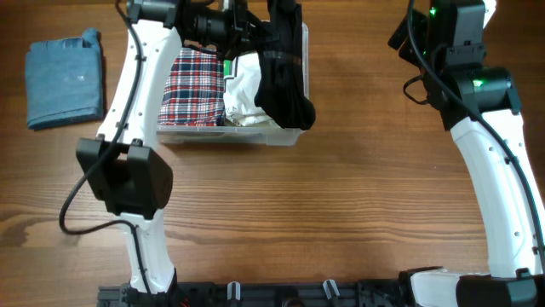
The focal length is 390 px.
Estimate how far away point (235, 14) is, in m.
0.626
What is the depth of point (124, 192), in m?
0.521
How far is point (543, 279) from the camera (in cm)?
44.4
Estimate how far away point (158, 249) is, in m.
0.625
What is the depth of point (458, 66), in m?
0.487
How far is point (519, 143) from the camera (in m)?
0.428
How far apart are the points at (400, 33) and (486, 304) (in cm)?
40.7
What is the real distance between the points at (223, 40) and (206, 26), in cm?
3.7
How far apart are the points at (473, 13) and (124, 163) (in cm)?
48.2
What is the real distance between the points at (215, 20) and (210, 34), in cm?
2.4
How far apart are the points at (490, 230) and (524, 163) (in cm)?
8.2
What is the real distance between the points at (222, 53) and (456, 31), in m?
0.379
